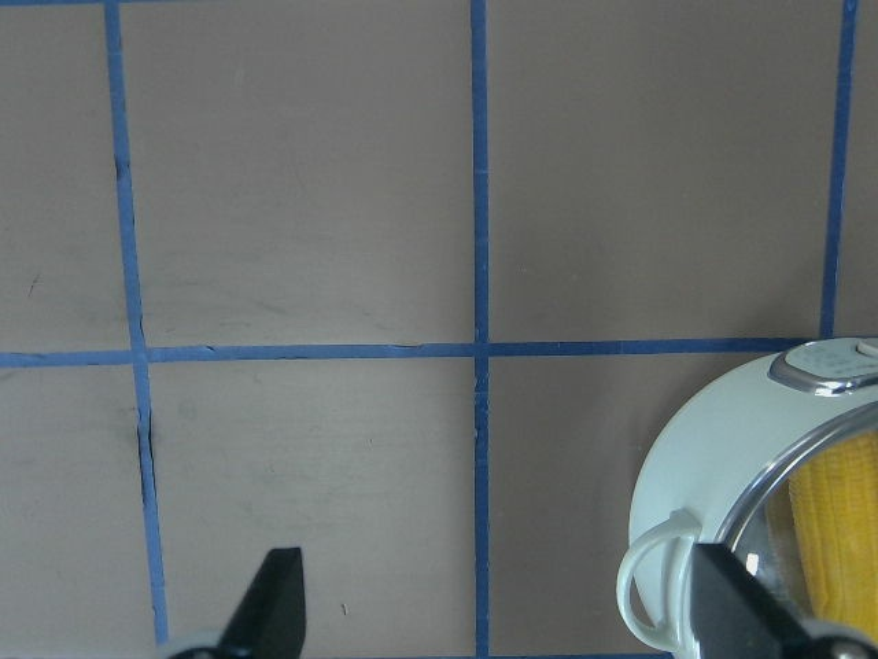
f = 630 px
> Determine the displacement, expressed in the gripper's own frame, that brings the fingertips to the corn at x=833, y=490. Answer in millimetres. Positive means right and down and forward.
[209, 54, 194]
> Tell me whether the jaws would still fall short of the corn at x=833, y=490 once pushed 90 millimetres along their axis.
yes
